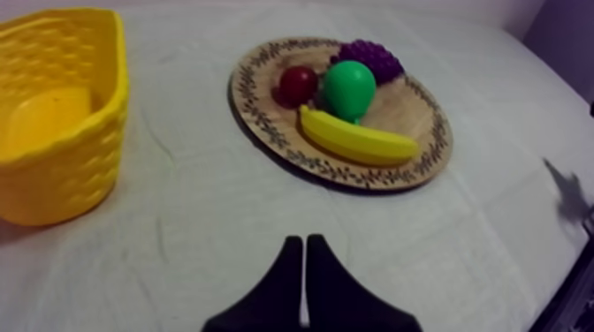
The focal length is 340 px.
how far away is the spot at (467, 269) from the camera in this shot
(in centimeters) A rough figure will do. 31 cm
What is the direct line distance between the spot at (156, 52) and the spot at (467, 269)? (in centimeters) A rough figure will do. 50 cm
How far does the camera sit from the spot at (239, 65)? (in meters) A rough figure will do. 0.45 m
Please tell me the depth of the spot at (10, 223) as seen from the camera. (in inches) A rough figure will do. 10 in
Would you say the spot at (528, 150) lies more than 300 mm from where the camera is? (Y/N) Y
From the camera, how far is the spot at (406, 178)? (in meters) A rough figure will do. 0.36 m
